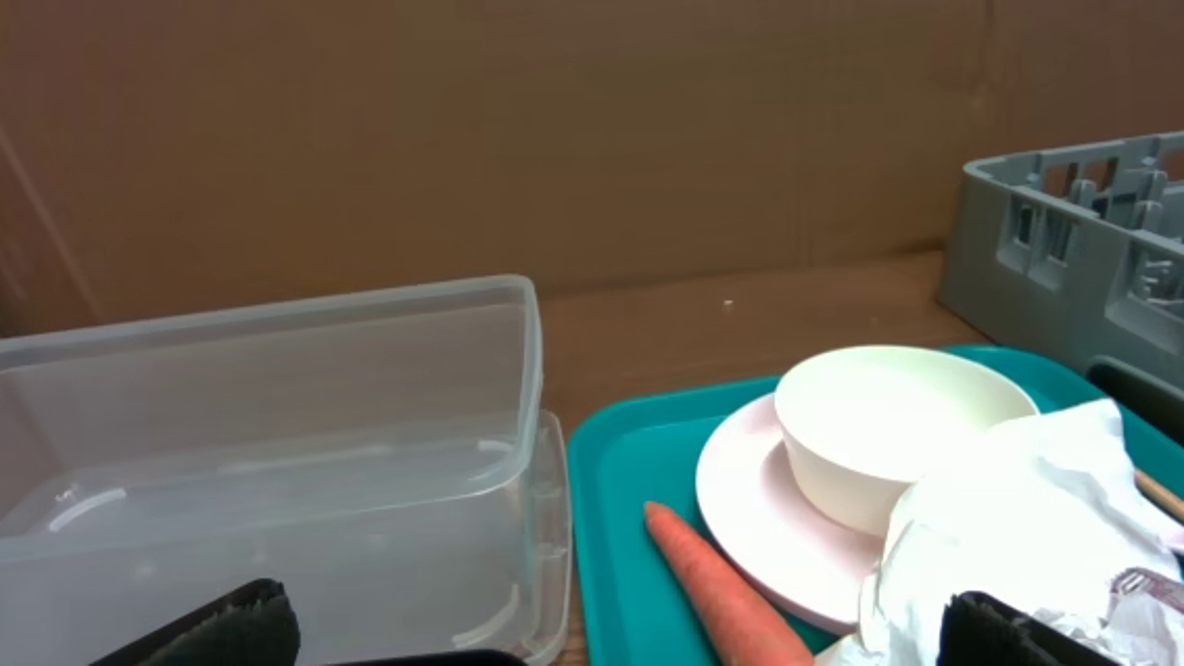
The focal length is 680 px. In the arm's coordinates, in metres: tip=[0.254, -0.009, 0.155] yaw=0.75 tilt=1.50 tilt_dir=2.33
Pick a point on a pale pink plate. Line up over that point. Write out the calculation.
Pale pink plate: at (800, 554)
Going straight down, the gripper lands: below the image
Gap right in the image ≈ 0.070 m
Gap up in the image ≈ 0.162 m
Image right, in the arm's axes = (cos(yaw), sin(yaw)) = (cos(0.75), sin(0.75)) = (0.732, 0.682)
Image up, in the arm's axes = (-sin(yaw), cos(yaw)) = (-0.682, 0.732)
Move = gap right × image right + gap up × image up = 0.070 × (0.732, 0.682) + 0.162 × (-0.682, 0.732) = (-0.059, 0.166) m
Target = tip + move = (0.254, -0.009) + (-0.059, 0.166) = (0.195, 0.157) m
Length of the move = √((-0.059)² + 0.166²) = 0.176 m
Lined up already (within 0.02 m)? 0.176 ≥ 0.02, so no
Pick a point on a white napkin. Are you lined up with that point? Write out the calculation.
White napkin: at (1020, 529)
Going straight down, the gripper lands: below the image
Gap right in the image ≈ 0.138 m
Gap up in the image ≈ 0.120 m
Image right, in the arm's axes = (cos(yaw), sin(yaw)) = (cos(0.75), sin(0.75)) = (0.732, 0.682)
Image up, in the arm's axes = (-sin(yaw), cos(yaw)) = (-0.682, 0.732)
Move = gap right × image right + gap up × image up = 0.138 × (0.732, 0.682) + 0.120 × (-0.682, 0.732) = (0.019, 0.182) m
Target = tip + move = (0.254, -0.009) + (0.019, 0.182) = (0.273, 0.173) m
Length of the move = √(0.019² + 0.182²) = 0.183 m
Lined up (within 0.02 m)? 0.183 ≥ 0.02, so no
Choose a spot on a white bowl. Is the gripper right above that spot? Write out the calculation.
White bowl: at (880, 406)
Going straight down, the gripper lands: below the image
Gap right in the image ≈ 0.118 m
Gap up in the image ≈ 0.216 m
Image right, in the arm's axes = (cos(yaw), sin(yaw)) = (cos(0.75), sin(0.75)) = (0.732, 0.682)
Image up, in the arm's axes = (-sin(yaw), cos(yaw)) = (-0.682, 0.732)
Move = gap right × image right + gap up × image up = 0.118 × (0.732, 0.682) + 0.216 × (-0.682, 0.732) = (-0.061, 0.239) m
Target = tip + move = (0.254, -0.009) + (-0.061, 0.239) = (0.193, 0.230) m
Length of the move = √((-0.061)² + 0.239²) = 0.247 m
Lined up (within 0.02 m)? 0.247 ≥ 0.02, so no
